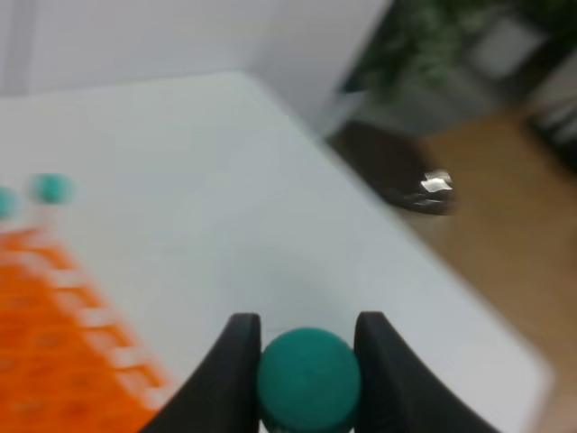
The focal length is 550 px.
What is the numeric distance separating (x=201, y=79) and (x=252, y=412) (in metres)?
0.569

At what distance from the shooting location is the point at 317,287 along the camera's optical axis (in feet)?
1.654

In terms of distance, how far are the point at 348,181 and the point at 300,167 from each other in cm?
6.0

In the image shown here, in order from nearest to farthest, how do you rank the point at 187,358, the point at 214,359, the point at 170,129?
the point at 214,359
the point at 187,358
the point at 170,129

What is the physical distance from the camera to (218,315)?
17.24 inches

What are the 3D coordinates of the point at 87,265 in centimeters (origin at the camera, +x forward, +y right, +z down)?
(41.7, -15.6, 3.5)

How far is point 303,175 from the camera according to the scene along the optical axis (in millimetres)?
598

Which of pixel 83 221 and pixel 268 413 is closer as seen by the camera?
pixel 268 413

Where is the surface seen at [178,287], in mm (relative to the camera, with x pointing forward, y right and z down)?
(439, -92, 54)

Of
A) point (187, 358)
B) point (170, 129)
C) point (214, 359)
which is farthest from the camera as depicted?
point (170, 129)

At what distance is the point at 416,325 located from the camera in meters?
0.538

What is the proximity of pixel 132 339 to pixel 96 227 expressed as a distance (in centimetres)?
10.2

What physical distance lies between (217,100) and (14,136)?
22.4 centimetres

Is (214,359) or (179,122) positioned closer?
(214,359)

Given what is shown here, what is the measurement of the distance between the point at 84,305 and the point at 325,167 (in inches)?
12.86

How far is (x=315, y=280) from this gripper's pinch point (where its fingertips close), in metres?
0.386

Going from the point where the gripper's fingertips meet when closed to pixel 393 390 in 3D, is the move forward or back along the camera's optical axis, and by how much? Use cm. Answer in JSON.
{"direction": "back", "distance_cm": 3.6}

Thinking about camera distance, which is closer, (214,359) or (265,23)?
(214,359)

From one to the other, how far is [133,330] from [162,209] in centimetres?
12.3

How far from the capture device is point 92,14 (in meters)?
0.495

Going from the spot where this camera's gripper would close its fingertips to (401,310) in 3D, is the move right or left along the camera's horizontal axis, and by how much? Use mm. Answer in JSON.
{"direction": "right", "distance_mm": 104}

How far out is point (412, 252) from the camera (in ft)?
1.990

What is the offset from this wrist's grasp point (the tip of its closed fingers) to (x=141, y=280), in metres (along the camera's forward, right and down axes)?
(0.306, -0.123, 0.017)

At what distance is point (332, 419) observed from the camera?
0.322 ft

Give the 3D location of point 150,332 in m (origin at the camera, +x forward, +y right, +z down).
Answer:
(0.404, -0.105, 0.083)

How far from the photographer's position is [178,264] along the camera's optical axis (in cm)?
45.3

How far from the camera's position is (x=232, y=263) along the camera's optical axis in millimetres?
477
